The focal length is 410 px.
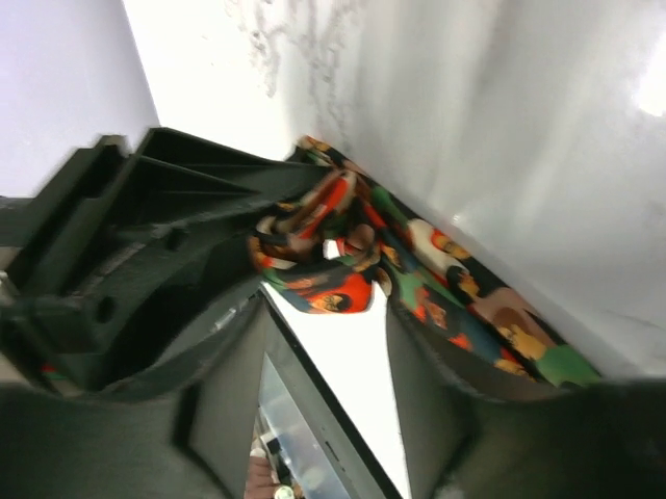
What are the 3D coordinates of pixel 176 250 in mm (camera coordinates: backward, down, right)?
(-142, 0, -54)

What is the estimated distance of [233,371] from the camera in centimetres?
9.4

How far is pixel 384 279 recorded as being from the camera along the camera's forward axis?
0.17 metres

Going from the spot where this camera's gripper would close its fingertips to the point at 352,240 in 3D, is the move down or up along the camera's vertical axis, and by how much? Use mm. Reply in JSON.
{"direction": "up", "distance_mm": 25}

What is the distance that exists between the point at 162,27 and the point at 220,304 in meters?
0.34

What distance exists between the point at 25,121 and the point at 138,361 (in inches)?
24.73

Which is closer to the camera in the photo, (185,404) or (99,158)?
(185,404)

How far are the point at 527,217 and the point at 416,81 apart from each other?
5.4cm

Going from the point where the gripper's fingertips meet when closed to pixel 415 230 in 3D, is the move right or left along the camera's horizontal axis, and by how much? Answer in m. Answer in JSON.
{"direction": "right", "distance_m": 0.033}

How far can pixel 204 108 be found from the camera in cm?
36.7

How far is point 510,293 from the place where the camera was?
12.3 centimetres

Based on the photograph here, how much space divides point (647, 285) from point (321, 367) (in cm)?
29.2

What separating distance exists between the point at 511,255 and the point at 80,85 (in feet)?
2.27

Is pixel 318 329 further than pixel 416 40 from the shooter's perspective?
Yes

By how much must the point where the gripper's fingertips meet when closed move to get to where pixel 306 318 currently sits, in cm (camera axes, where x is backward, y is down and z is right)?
(-18.8, 3.6, -1.8)

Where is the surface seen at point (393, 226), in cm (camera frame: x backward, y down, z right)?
(-16.0, -1.0, 2.5)

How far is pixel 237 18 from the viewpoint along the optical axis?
0.743ft

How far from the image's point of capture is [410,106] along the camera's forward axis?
0.438 ft

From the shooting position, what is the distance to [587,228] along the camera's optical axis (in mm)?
96

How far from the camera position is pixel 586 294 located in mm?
103

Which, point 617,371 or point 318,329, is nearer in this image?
point 617,371

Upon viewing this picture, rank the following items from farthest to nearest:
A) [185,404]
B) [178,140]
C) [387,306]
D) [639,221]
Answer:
[178,140], [387,306], [639,221], [185,404]

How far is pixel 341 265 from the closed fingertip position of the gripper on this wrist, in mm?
20

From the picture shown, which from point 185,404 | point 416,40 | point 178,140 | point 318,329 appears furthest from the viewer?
point 318,329

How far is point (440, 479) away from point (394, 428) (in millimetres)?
195

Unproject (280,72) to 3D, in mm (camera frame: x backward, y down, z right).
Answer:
(-207, -91, -26)

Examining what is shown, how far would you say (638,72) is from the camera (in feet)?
0.25
